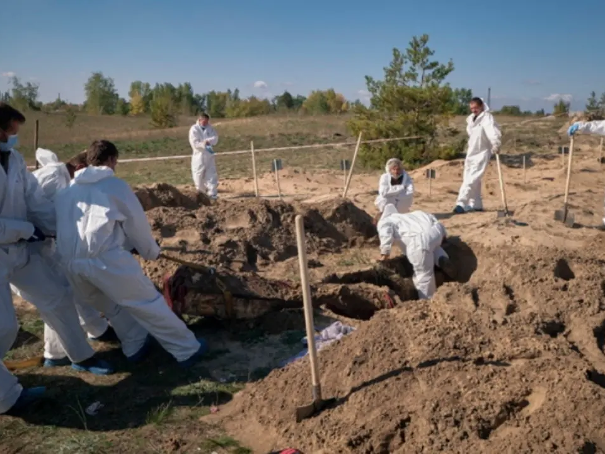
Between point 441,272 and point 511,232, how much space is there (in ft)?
4.41

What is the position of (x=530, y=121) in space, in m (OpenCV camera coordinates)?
(12.78, -5.92, 31.85)

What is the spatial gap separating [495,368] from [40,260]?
3.31 meters

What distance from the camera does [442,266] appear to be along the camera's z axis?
7014 millimetres

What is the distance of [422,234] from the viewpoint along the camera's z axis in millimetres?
6225

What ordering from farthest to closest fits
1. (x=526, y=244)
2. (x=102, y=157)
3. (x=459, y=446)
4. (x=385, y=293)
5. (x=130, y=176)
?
(x=130, y=176)
(x=526, y=244)
(x=385, y=293)
(x=102, y=157)
(x=459, y=446)

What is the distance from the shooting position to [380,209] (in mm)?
8446

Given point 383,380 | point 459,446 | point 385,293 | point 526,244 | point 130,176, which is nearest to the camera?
point 459,446

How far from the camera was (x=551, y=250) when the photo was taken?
5675 mm

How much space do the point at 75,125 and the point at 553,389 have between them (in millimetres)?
53357

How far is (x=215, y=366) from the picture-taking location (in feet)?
14.8

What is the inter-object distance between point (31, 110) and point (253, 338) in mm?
59576

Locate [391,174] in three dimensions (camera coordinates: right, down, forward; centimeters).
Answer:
(127, -76, 821)

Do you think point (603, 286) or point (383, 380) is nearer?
point (383, 380)

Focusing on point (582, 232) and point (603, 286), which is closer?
point (603, 286)

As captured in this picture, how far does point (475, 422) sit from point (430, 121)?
13588 millimetres

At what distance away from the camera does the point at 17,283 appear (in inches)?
166

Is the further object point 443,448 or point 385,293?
point 385,293

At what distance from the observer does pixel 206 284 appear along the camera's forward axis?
5.05 m

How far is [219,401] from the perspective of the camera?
4031 millimetres

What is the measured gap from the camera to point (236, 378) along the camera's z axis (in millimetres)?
4329

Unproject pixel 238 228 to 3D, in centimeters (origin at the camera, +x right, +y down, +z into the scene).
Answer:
(-86, 2, 776)

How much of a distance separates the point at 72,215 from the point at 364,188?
9.98m
